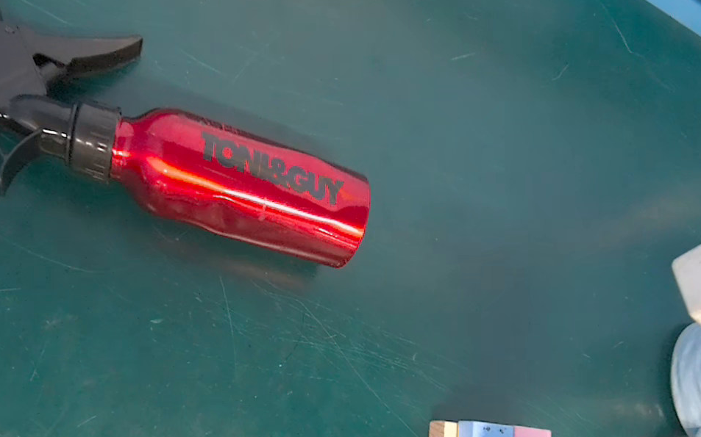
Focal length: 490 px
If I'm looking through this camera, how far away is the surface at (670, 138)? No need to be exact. Approximately 48cm
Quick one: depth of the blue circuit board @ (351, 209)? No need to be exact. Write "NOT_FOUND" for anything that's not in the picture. NOT_FOUND
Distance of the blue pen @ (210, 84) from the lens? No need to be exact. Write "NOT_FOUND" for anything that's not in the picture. NOT_FOUND
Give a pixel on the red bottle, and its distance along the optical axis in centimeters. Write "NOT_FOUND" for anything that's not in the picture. (245, 186), 22cm
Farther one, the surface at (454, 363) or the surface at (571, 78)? The surface at (571, 78)
